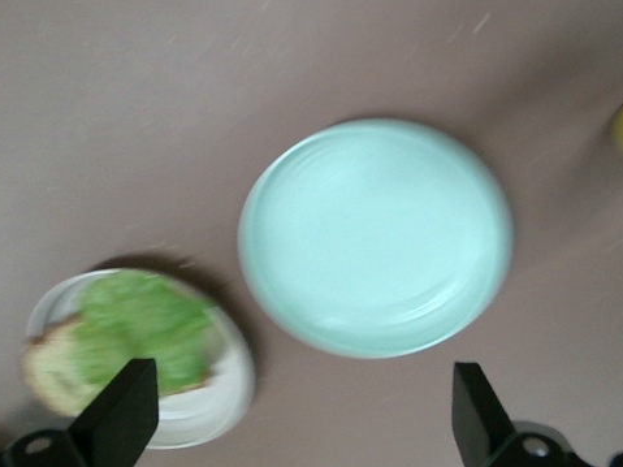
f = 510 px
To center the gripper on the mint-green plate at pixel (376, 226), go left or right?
right
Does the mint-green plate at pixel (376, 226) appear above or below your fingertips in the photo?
above
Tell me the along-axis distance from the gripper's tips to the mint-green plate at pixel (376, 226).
about 23.8 cm
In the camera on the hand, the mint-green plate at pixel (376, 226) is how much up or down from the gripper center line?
up 0.2 cm
